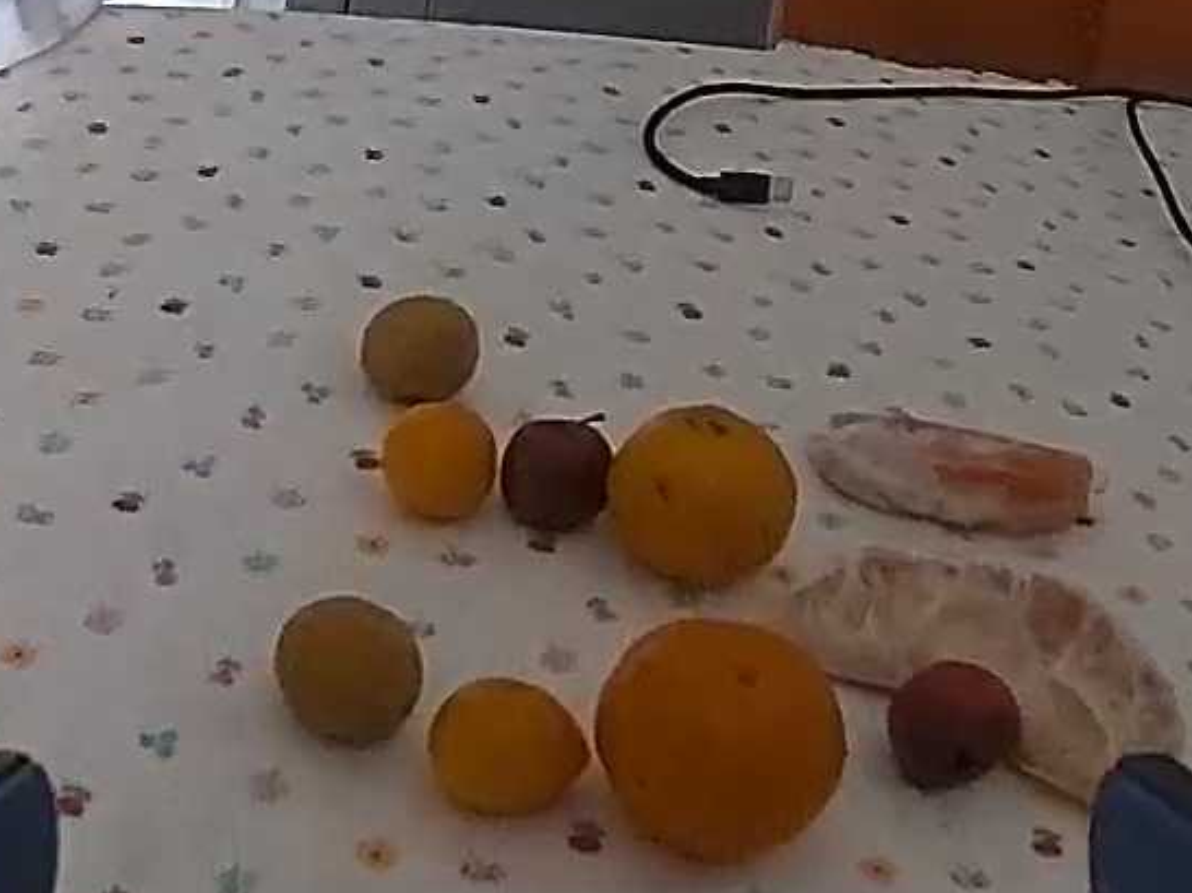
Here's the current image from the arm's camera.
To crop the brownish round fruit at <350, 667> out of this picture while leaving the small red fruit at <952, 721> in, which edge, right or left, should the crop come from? Left.
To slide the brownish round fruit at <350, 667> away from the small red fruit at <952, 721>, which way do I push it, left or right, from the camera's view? Left.
